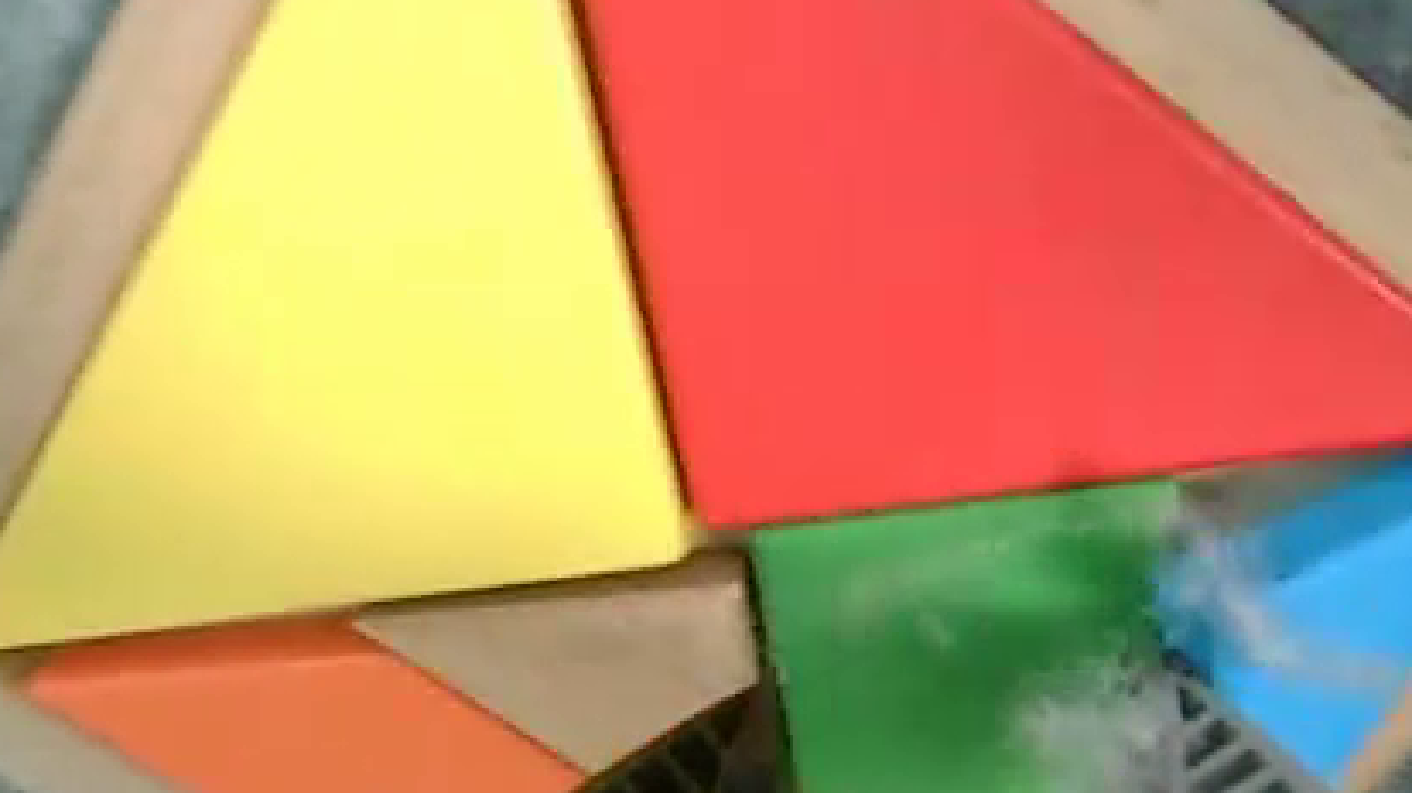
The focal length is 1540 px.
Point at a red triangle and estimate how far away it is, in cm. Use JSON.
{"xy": [935, 162], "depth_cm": 11.4}
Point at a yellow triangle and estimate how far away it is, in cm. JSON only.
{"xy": [391, 299], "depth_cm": 12.1}
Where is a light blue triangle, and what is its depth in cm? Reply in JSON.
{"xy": [1379, 586], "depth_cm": 12.2}
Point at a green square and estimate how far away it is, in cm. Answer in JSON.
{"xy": [952, 644], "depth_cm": 13.1}
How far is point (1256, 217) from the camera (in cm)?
11.5
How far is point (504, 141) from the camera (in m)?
0.115
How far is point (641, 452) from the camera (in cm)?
12.5
